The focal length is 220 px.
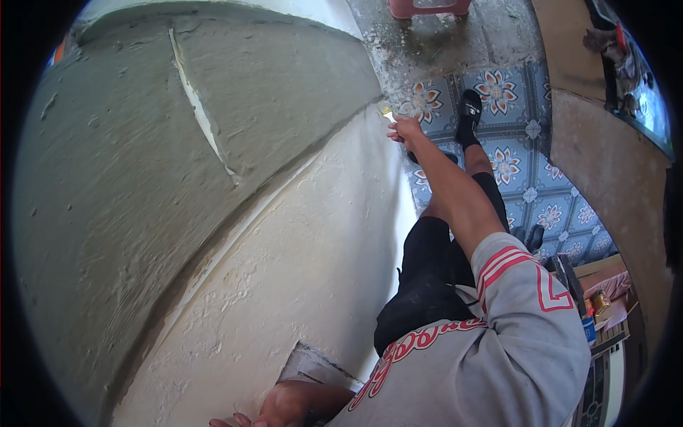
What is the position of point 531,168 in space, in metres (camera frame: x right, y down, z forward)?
(1.028, -0.271, 0.878)

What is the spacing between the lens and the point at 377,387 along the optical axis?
22.1 centimetres

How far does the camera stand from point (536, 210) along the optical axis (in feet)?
3.292

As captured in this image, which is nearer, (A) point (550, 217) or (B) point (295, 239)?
(B) point (295, 239)

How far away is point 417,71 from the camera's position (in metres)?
0.806

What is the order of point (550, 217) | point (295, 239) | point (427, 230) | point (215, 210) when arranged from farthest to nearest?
point (550, 217)
point (427, 230)
point (295, 239)
point (215, 210)

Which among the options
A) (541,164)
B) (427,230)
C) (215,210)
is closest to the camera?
(215,210)

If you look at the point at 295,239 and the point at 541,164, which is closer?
the point at 295,239

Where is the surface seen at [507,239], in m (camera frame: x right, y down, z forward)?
(0.199, 0.028, 0.219)

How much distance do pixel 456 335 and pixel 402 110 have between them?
3.249 feet

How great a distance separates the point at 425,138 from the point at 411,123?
8.1cm

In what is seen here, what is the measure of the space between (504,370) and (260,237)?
0.971ft

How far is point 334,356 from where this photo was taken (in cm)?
36.6

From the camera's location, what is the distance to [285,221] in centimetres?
29.8

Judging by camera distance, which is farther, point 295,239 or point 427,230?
point 427,230

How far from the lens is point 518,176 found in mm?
935

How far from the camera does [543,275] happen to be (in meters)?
0.153

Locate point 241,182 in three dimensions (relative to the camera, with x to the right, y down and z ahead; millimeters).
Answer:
(-117, -38, 222)

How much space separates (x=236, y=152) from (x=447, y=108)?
991 mm

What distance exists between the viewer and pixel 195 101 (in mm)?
166

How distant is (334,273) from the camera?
40.0 cm

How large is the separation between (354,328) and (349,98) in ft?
1.893

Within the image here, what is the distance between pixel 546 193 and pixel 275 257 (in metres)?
1.473
